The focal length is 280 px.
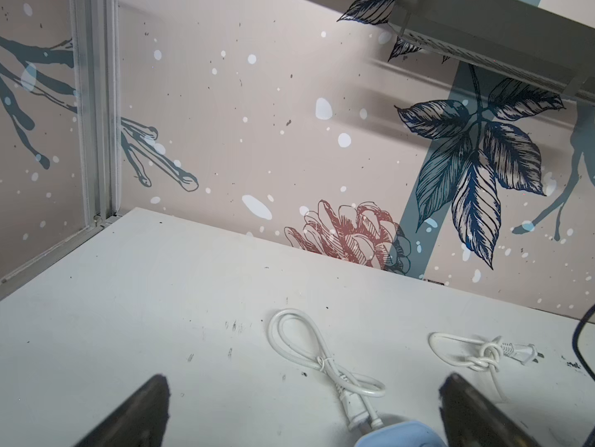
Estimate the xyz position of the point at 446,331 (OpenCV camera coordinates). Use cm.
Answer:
(23.6, 16.0, 43.6)

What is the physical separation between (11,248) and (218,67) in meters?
0.38

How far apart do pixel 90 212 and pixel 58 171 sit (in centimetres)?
9.3

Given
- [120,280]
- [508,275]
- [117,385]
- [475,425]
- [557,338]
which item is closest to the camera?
[475,425]

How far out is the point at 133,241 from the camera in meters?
0.43

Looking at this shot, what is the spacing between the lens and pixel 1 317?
0.915 ft

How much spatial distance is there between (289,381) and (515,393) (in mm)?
306

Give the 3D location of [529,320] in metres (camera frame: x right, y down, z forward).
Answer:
(0.448, 0.174, 0.526)

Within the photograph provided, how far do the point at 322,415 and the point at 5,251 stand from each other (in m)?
0.44

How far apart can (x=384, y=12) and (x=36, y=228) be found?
1.955 feet

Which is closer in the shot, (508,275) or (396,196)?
(396,196)

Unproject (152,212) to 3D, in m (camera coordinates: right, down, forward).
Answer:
(-0.265, -0.019, 0.521)

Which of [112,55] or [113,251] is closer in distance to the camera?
[113,251]

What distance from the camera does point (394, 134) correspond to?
49.3 cm

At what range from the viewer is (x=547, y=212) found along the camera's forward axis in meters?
0.54

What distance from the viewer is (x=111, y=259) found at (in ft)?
1.27

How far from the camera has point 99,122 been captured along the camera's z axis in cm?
46.2

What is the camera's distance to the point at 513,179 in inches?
20.40

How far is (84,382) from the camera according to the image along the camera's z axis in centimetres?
24.7

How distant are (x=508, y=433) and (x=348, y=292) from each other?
40.0 cm

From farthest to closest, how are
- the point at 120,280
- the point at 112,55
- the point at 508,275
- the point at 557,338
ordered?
the point at 508,275 → the point at 557,338 → the point at 112,55 → the point at 120,280

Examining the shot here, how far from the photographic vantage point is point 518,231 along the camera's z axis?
0.55m

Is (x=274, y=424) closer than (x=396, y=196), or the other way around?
(x=274, y=424)
